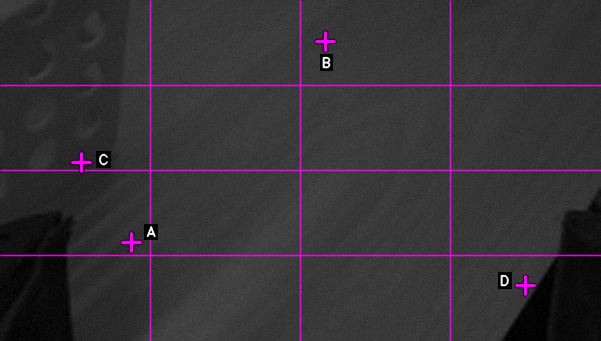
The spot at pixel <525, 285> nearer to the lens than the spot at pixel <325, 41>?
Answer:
yes
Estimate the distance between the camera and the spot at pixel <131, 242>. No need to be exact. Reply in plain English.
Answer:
Looks like 0.19 m.
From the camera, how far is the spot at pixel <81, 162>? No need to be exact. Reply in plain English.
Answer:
Approximately 0.19 m.
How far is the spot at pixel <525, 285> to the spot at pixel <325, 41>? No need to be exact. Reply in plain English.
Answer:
Looks like 0.11 m.
